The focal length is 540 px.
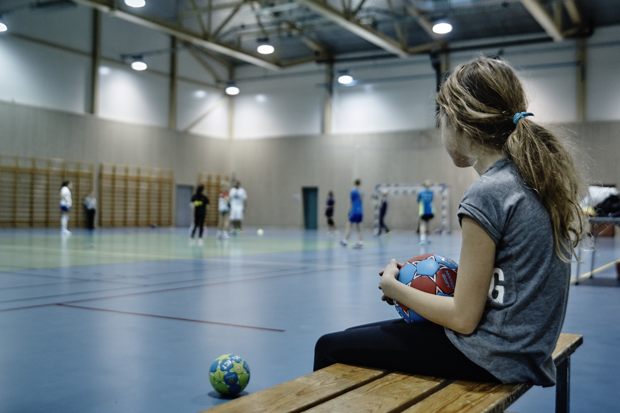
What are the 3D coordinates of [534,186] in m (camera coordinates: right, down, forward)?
(0.67, -0.06, 1.61)

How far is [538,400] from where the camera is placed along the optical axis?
2756mm

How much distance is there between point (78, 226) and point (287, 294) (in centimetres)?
2063

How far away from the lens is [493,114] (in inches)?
66.5

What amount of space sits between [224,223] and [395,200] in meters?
11.9

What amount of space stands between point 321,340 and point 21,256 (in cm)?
938

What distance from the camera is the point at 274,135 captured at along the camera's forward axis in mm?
30391

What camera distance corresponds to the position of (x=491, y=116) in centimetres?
168

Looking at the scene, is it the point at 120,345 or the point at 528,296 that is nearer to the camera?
the point at 528,296

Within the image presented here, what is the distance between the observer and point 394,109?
26953mm

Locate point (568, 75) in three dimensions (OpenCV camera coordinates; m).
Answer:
(11.07, -5.64, 23.17)

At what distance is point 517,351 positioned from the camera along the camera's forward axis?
162cm

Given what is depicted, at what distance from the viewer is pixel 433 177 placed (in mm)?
26312

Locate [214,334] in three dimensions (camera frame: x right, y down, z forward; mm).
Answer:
(-685, 920, 3895)

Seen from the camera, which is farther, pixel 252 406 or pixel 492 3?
pixel 492 3

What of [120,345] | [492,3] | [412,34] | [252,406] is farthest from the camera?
[412,34]

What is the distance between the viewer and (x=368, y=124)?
27781 mm

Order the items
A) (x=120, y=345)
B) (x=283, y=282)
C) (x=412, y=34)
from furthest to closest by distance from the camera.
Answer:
(x=412, y=34) → (x=283, y=282) → (x=120, y=345)

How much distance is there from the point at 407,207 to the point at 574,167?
2573 cm

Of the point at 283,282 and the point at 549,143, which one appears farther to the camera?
the point at 283,282

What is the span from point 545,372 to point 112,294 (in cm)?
485

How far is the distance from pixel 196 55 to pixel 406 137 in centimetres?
1186

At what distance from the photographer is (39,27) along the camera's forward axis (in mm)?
21703
